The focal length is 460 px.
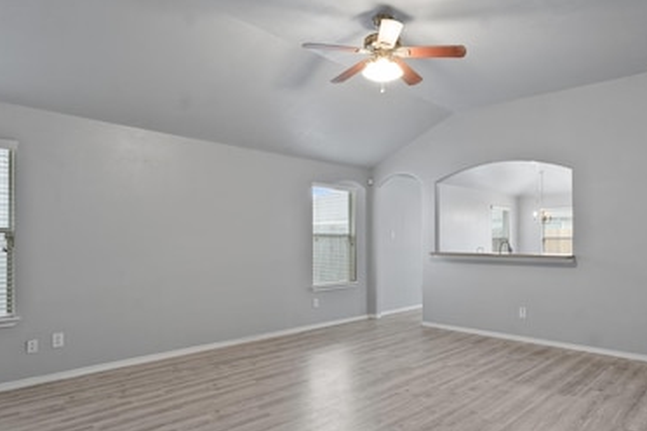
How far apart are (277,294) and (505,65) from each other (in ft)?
12.8

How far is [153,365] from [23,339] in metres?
1.15

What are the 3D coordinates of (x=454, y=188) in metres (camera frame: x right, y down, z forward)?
(2.56, -0.50, 8.54)

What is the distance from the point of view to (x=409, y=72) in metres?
3.66

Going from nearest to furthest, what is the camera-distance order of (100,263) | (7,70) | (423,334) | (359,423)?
(359,423) → (7,70) → (100,263) → (423,334)

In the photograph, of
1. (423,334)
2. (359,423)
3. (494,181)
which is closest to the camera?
(359,423)

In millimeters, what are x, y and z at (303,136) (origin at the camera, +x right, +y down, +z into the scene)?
(-215, -994, 5947)

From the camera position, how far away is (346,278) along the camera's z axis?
7.15 meters

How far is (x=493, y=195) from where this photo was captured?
9.92m

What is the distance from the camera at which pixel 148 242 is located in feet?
16.5

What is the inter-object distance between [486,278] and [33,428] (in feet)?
15.9

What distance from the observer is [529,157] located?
5334 millimetres

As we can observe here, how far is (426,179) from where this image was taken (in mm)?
6505

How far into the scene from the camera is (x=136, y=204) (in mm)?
4965

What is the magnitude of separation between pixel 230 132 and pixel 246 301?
81.5 inches

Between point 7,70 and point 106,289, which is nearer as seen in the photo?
point 7,70

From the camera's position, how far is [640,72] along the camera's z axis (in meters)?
4.42

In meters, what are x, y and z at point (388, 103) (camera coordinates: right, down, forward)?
(0.84, -1.37, 5.65)

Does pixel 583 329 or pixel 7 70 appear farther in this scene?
pixel 583 329

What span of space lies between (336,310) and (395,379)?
9.51ft

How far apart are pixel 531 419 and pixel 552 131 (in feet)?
11.3

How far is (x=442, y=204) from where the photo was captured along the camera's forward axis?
7681 mm

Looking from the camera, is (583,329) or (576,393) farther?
(583,329)
